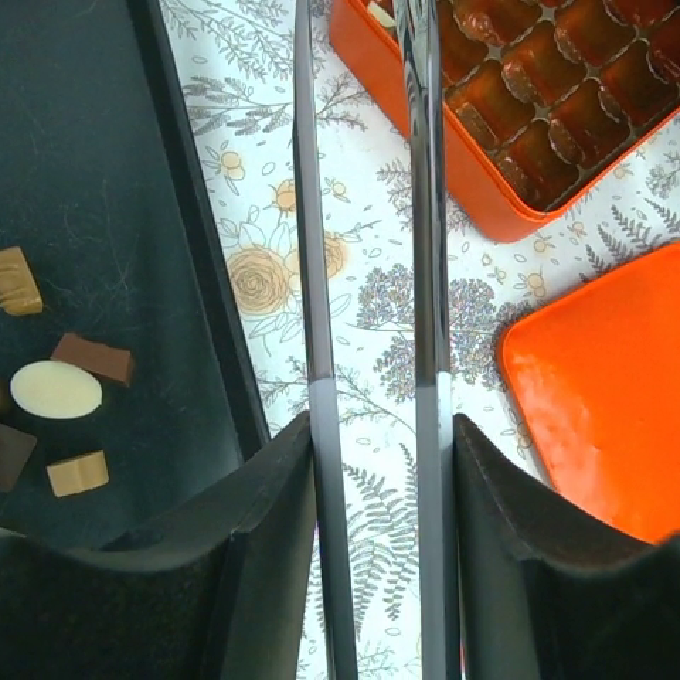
<question>Between saying the orange lid is on the photo's right and saying it is on the photo's left, which is the mistake, the second or the first?</question>
<answer>The second.</answer>
<question>Say someone nudges the black tray at pixel column 0, row 123 straight away from the middle of the picture. Would it slide right or left?</question>
<answer>Left.</answer>
